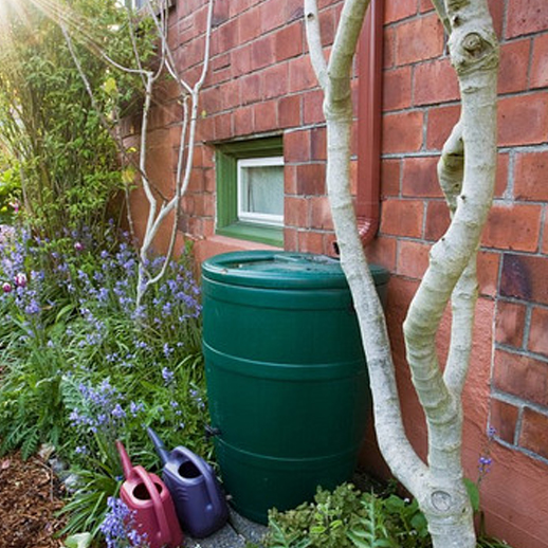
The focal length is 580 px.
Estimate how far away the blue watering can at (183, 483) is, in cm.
193.8
